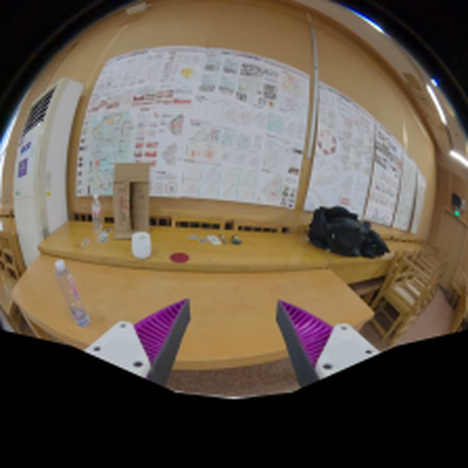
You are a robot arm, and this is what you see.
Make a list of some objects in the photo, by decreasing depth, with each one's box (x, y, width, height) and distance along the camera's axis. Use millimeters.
- white poster: [305, 84, 69, 133], 1284 mm
- black bag: [309, 207, 80, 52], 1035 mm
- white poster: [77, 48, 232, 161], 1005 mm
- cardboard box: [113, 163, 37, 75], 858 mm
- clear plastic bottle: [92, 194, 10, 42], 846 mm
- dark red round coaster: [169, 253, 21, 10], 810 mm
- white cup: [132, 232, 21, 27], 705 mm

